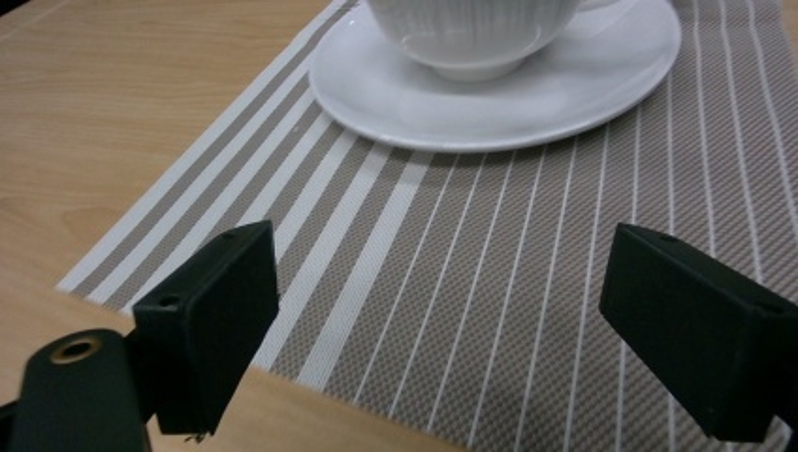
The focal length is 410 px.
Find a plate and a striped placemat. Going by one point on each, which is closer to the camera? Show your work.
Plate: pixel (586, 80), depth ≈ 21.3 cm
Striped placemat: pixel (441, 326), depth ≈ 14.5 cm
Comparison: 14.5 < 21.3
Closer: striped placemat
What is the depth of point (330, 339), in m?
0.150
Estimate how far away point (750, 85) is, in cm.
19.3
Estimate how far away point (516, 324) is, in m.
0.140
